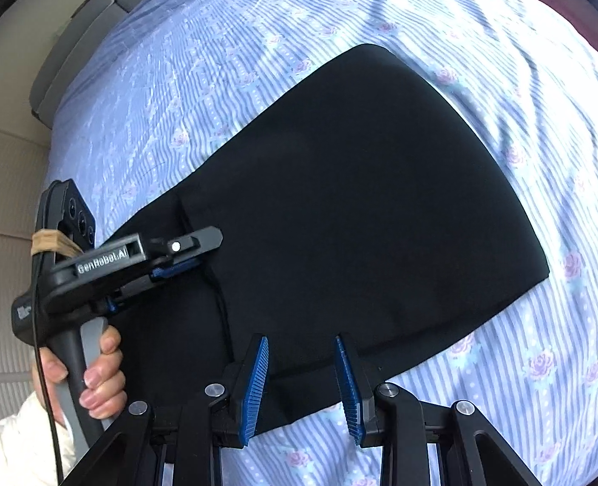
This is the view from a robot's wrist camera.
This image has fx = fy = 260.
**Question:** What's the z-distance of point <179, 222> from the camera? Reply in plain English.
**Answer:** Seen from the camera, point <179, 222> lies at a depth of 24.0 cm.

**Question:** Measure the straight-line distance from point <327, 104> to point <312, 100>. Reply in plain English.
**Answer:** The estimated distance from point <312, 100> to point <327, 104> is 1.7 cm.

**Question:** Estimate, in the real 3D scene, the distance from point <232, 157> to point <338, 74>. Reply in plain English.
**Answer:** The distance of point <232, 157> from point <338, 74> is about 12.8 cm.

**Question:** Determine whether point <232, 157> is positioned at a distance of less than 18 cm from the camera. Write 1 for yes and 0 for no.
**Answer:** 0

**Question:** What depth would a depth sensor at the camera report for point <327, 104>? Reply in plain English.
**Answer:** The range from the camera to point <327, 104> is 20.5 cm.

